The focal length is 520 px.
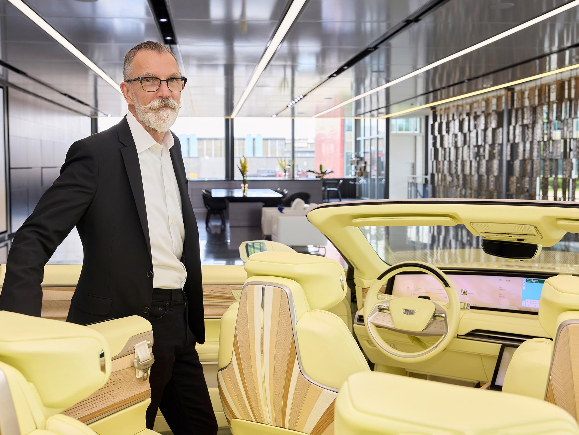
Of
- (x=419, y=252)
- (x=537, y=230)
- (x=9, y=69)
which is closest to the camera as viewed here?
(x=537, y=230)

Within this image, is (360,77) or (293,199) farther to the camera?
(293,199)

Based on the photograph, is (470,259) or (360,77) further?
(360,77)

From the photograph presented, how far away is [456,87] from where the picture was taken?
12.0 meters

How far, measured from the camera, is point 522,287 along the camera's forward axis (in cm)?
244

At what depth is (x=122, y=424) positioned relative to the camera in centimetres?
138

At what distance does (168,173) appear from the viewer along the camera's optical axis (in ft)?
5.98

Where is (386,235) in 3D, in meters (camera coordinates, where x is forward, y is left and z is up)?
(9.93, -1.83, -0.33)

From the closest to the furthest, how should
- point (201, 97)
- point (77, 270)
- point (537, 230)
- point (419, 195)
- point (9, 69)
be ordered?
point (537, 230), point (77, 270), point (9, 69), point (201, 97), point (419, 195)

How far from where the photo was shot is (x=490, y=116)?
1332 cm

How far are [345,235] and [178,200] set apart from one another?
72 cm

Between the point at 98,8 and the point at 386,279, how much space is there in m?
4.96

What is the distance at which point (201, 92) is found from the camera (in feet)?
41.5

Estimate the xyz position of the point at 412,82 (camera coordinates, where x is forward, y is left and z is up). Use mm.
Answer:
(11135, -2619, 2873)

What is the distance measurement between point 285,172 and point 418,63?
1067cm

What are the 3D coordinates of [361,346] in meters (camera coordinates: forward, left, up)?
(2.50, -0.34, -0.61)

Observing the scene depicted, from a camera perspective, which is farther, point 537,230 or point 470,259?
point 470,259

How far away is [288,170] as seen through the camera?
66.4 ft

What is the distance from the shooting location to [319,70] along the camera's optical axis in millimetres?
9760

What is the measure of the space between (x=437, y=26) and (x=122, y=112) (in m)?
13.4

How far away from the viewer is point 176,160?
1877 mm

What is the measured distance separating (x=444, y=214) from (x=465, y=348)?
76 centimetres

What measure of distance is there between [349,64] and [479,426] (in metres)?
9.16
